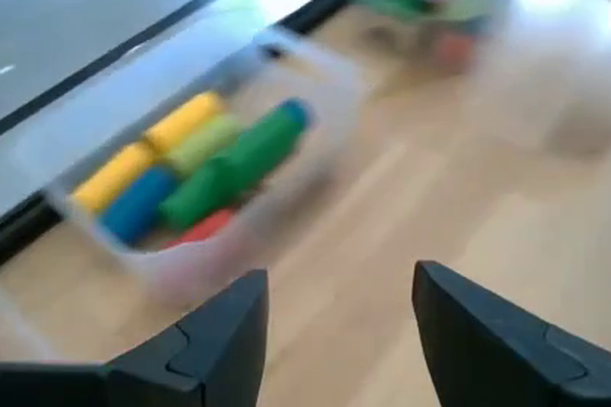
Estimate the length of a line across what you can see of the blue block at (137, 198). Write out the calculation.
Real size: about 3.0 cm
Endpoints: (127, 187), (157, 218)
Size in the image = sqrt((157 - 127)^2 + (218 - 187)^2) = 43 px
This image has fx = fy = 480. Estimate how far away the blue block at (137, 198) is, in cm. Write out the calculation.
Depth = focal length * real size / size in the image = 480 * 3.0 / 43 = 33.5 cm
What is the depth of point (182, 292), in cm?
30.1
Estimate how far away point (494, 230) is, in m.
0.342
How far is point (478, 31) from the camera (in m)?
0.414
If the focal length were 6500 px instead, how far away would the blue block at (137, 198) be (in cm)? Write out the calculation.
Depth = focal length * real size / size in the image = 6500 * 3.0 / 43 = 453.5 cm
